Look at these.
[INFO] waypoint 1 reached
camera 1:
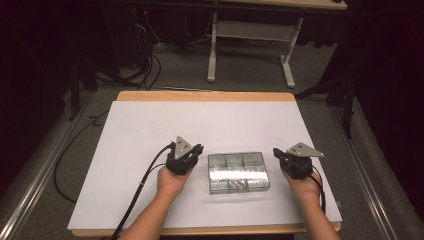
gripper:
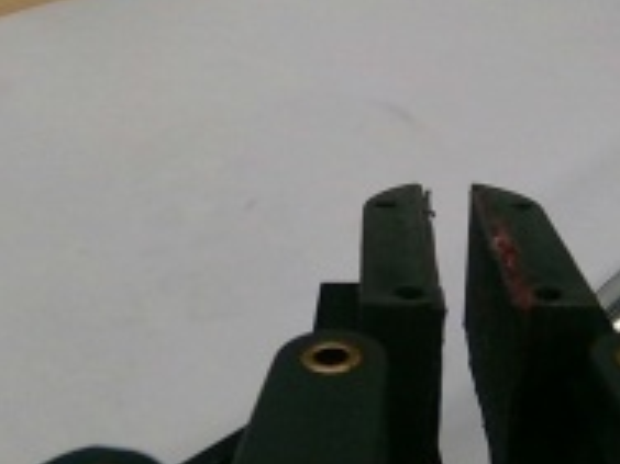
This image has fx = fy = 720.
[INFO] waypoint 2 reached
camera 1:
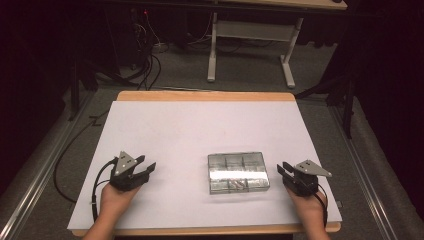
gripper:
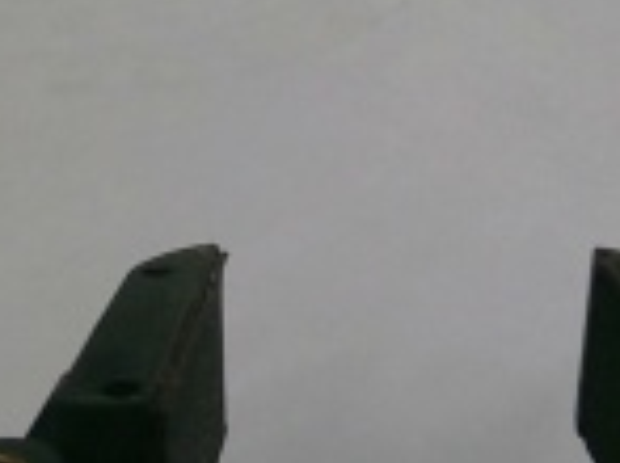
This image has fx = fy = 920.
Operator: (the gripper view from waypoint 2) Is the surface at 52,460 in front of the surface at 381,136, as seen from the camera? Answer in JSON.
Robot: {"answer": true}
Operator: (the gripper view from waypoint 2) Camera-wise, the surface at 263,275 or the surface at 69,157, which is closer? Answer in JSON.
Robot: {"answer": "surface at 263,275"}
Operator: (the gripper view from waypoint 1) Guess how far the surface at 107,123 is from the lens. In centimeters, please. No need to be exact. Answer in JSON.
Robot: {"answer_cm": 26}
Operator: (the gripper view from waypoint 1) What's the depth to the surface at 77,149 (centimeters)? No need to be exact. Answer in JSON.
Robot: {"answer_cm": 25}
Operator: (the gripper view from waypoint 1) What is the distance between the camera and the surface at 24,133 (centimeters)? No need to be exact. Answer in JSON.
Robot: {"answer_cm": 26}
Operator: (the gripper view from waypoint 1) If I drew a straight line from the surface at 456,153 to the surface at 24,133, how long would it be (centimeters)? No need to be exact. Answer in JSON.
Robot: {"answer_cm": 15}
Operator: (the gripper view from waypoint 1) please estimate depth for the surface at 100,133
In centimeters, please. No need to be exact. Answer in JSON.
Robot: {"answer_cm": 26}
